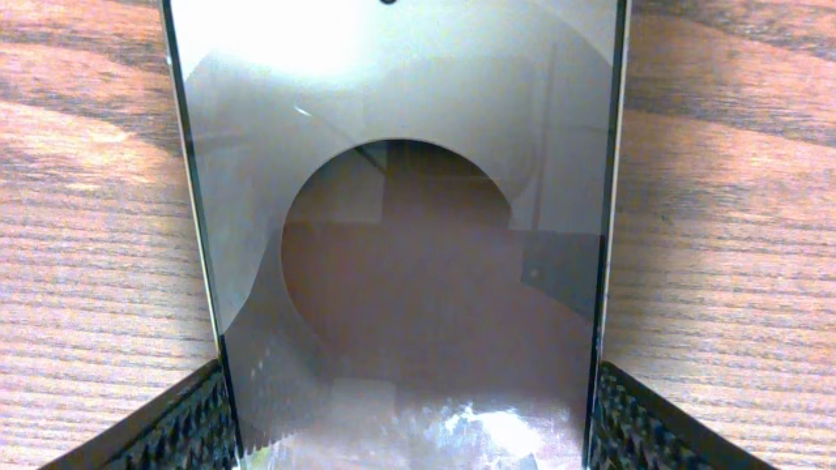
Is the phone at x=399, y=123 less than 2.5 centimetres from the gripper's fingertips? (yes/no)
No
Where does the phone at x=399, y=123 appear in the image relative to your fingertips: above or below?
Above
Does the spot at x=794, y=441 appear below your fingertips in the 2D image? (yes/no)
Yes
